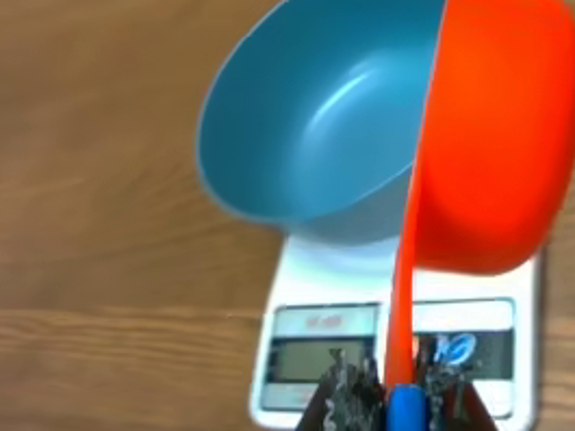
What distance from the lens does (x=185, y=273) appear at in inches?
19.56

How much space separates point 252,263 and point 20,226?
264 mm

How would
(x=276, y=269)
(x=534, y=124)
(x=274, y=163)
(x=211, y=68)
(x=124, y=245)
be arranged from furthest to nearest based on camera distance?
(x=211, y=68) > (x=124, y=245) > (x=276, y=269) > (x=274, y=163) > (x=534, y=124)

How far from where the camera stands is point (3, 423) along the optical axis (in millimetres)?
521

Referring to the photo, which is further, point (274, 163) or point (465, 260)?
point (274, 163)

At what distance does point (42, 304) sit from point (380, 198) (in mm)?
348

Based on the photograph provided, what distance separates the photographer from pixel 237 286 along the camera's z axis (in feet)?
1.52

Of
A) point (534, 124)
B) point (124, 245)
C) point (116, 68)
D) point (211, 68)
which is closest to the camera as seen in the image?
point (534, 124)

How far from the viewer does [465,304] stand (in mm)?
340

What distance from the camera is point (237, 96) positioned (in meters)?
0.41

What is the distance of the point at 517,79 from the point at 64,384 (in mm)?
455

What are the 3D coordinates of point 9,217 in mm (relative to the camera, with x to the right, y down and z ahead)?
(-233, -1, 659)

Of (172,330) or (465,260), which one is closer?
(465,260)

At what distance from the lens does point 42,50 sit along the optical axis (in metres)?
0.81

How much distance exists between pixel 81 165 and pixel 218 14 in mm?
180

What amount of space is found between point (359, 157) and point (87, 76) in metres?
0.41

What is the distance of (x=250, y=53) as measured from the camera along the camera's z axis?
0.41m

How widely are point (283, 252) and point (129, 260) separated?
13.6 cm

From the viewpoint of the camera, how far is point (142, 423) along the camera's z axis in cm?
45.1

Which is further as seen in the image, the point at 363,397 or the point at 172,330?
the point at 172,330

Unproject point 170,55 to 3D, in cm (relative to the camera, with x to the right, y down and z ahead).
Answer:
(-10.5, -14.8, 66.4)

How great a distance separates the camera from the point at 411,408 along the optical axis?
79 mm

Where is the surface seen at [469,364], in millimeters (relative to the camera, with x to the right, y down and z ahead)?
(86, 70, 328)
